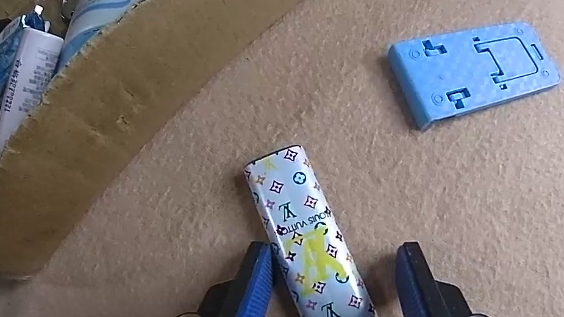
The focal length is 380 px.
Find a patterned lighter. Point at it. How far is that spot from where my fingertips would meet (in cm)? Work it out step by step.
Where the fingertips would meet: pixel (335, 259), depth ≈ 12.9 cm
Patterned lighter: pixel (329, 294), depth ≈ 11.2 cm
Forward = object depth - fingertip depth = 11.2 - 12.9 = -1.7 cm
Right of the fingertips ≈ -0.2 cm
Down from the fingertips ≈ 0.7 cm
Straight-line distance = sqrt(forward^2 + right^2 + down^2) = sqrt((-1.7)^2 + (-0.2)^2 + 0.7^2) = 1.8 cm
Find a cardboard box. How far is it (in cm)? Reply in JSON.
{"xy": [129, 68], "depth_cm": 9.6}
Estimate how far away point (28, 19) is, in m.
0.120
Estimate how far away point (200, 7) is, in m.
0.104
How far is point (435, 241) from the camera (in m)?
0.127
